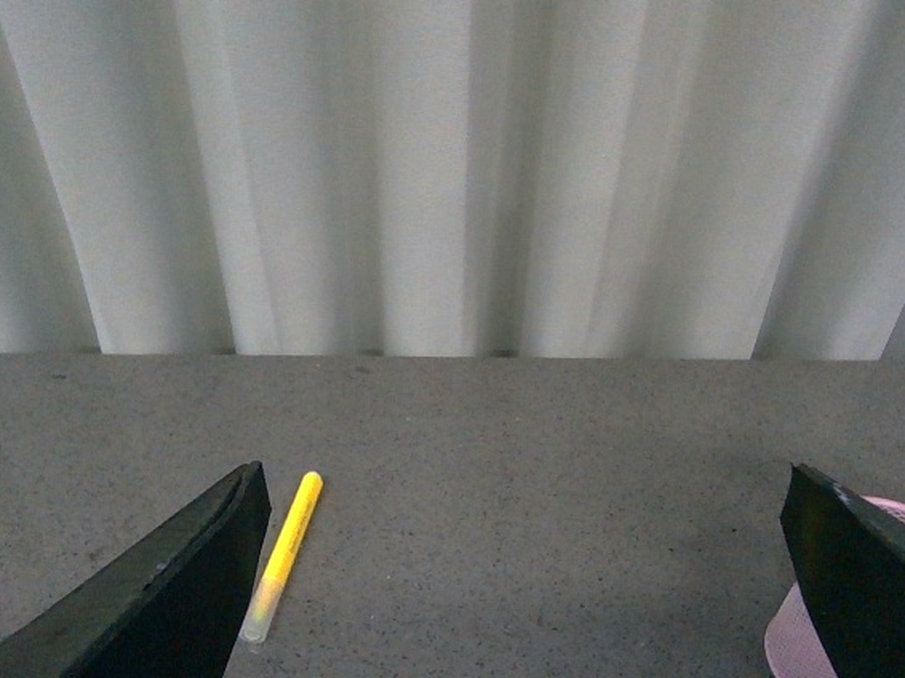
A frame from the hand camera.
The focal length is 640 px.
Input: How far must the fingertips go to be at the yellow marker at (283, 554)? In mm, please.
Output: 349
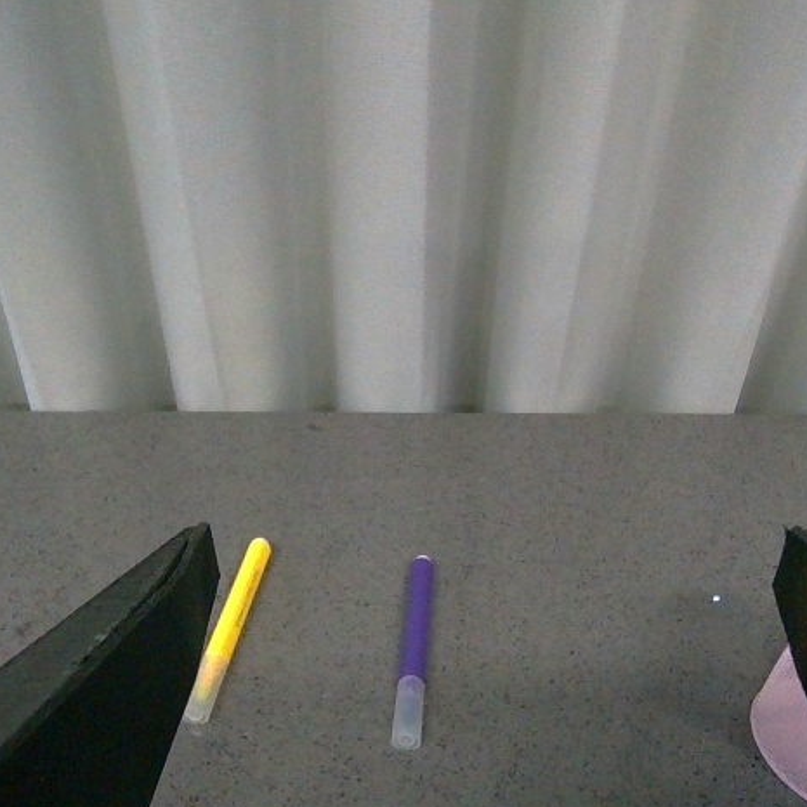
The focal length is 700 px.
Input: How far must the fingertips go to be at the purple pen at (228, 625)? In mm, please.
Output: 350
